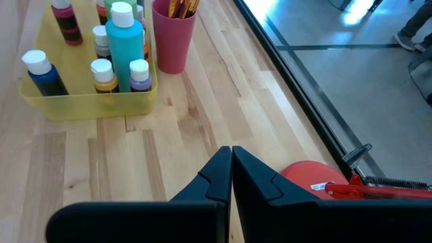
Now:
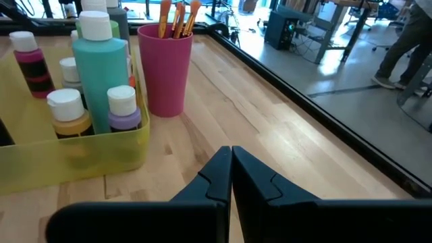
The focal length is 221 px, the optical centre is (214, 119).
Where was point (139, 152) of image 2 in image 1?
[149, 104]
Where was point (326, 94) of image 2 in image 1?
[339, 47]
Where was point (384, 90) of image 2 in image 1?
[401, 50]
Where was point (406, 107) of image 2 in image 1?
[416, 73]
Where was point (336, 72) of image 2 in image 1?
[358, 23]
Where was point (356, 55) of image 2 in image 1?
[387, 4]
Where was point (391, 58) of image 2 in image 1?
[421, 16]
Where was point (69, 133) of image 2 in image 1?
[104, 90]
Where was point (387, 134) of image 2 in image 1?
[383, 97]
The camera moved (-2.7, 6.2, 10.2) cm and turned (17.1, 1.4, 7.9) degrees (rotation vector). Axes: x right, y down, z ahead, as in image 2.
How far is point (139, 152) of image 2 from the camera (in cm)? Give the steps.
Same point in image 1: (149, 104)
Lens distortion: small
Without the rotation = (149, 104) rotated by (-17.1, -1.4, -7.9) degrees = (144, 181)
Disparity in y = 181 - 152 = 29 px
Pixels from centre = 181 - 119 = 62 px
Depth = (focal length × move down - pixels from centre × move ahead) / disparity = (221 × 6.2 - 62 × 10.2) / 29 = (1370.2 - 632.4) / 29 = 737.8 / 29 = 25.4 cm
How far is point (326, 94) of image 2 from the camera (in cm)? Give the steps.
Same point in image 1: (339, 47)
Lens distortion: small
Without the rotation = (339, 47) rotated by (-17.1, -1.4, -7.9) degrees = (319, 101)
Disparity in x = 319 - 326 = -7 px, too small to triangulate
Depth by eye ≈ 241.9 cm
